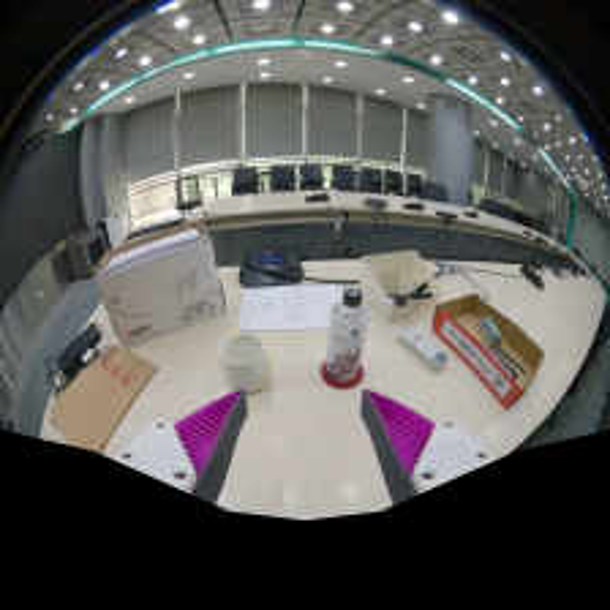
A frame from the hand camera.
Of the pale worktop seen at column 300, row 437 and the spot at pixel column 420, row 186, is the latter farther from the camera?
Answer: Yes
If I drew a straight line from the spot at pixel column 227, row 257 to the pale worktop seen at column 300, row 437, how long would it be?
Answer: Approximately 6.0 feet
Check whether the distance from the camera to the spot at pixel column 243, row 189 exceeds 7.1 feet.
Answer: Yes
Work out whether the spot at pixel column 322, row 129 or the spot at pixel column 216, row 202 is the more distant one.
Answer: The spot at pixel column 322, row 129
